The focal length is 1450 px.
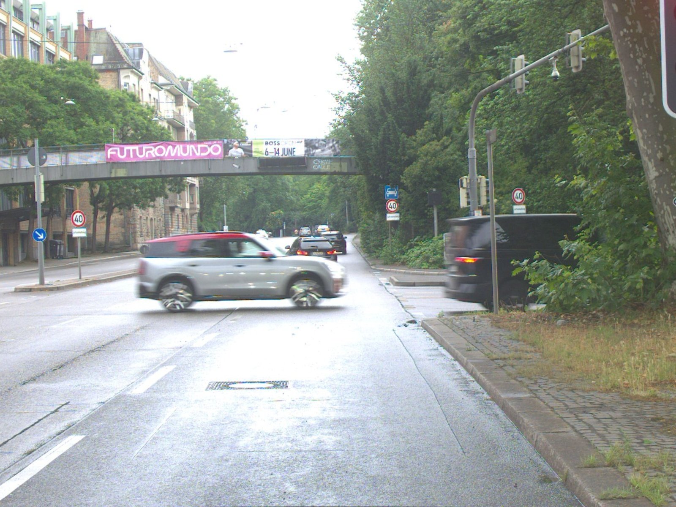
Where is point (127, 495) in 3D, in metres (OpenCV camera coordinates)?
(-1.24, 1.42, 8.52)

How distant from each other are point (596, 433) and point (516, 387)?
2934mm

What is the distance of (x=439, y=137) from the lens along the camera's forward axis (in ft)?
203

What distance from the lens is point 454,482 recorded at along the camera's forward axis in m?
8.95

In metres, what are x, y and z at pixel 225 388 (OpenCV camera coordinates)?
(-1.16, 1.38, 14.84)

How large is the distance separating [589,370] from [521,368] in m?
0.98

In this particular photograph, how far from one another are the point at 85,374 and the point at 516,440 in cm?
675

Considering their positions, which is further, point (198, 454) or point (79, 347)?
point (79, 347)

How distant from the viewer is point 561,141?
212 ft

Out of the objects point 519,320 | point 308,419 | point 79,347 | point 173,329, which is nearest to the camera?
point 308,419

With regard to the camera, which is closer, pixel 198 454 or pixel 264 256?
pixel 198 454

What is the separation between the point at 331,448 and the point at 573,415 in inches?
76.0

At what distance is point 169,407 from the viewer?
42.7 ft

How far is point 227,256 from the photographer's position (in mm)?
30054

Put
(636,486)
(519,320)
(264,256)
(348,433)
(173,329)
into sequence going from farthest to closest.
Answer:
(264,256) → (173,329) → (519,320) → (348,433) → (636,486)

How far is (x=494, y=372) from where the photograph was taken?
47.6ft

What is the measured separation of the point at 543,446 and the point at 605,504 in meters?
2.24

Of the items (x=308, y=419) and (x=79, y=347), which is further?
(x=79, y=347)

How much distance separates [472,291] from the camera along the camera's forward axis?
26631 millimetres

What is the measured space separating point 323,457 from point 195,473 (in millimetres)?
1020

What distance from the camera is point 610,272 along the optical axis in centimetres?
2113

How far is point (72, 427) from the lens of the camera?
11.7 metres

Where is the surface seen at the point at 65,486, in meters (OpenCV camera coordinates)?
(-1.65, 1.40, 8.74)
